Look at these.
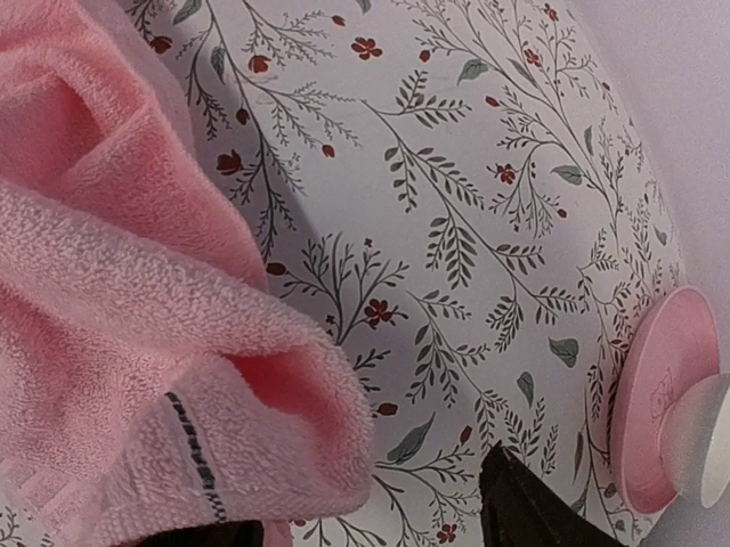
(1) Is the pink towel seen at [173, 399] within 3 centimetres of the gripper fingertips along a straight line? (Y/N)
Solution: N
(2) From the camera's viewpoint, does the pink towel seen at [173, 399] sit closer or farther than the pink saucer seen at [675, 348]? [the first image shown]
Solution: closer
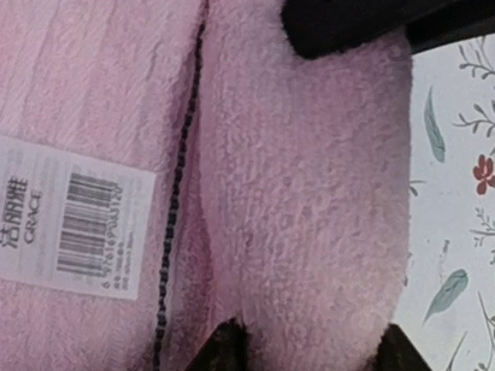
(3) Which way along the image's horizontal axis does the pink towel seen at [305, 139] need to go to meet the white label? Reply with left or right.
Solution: left
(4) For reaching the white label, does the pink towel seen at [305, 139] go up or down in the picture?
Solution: down
